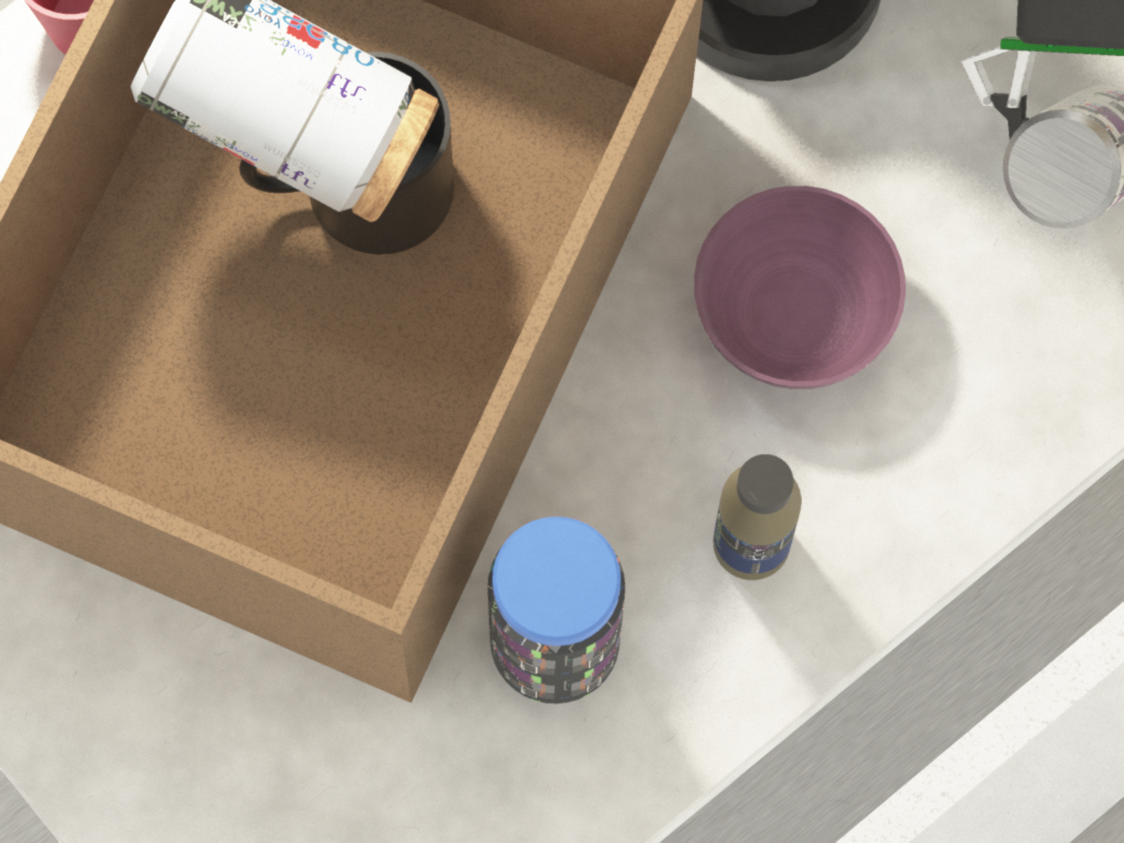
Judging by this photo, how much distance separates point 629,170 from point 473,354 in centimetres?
16.3

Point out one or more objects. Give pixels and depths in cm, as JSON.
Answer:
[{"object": "can", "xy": [1069, 159], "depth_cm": 201.0}, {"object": "jar", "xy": [287, 99], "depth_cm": 195.0}]

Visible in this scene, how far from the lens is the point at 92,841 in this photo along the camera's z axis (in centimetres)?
203.4

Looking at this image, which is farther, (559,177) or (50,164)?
(559,177)

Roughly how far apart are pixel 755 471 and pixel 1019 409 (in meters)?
0.22

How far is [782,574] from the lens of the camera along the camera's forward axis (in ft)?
6.83

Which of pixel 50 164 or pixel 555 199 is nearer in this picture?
pixel 50 164

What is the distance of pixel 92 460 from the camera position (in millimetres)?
2093

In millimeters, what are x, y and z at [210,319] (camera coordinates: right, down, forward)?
(-204, -59, 2118)

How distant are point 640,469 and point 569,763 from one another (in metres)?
0.18

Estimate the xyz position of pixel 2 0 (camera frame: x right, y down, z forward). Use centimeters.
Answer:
(-44.4, -33.4, 290.3)

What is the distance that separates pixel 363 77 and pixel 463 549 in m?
0.26

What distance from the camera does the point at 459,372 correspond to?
2110 mm

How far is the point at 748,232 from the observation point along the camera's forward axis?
2114 millimetres

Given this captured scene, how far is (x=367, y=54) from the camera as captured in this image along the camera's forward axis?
1986 mm

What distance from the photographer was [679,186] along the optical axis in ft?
7.04

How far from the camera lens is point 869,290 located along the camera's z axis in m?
2.11
